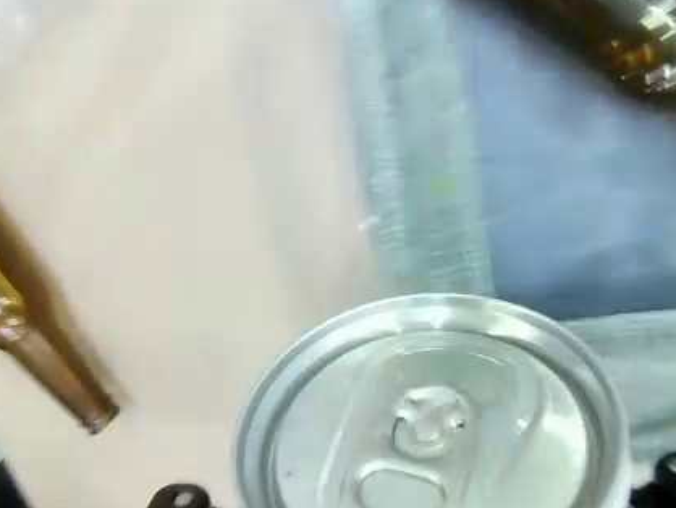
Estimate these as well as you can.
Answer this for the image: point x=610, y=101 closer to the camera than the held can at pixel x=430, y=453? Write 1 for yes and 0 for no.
0
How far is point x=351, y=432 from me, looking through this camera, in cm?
About 10.2 centimeters
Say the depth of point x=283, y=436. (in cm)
About 10.5 centimeters
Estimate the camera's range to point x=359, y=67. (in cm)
About 25.7 centimeters
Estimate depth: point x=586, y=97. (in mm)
About 242 millimeters
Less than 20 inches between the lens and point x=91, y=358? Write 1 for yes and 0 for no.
1
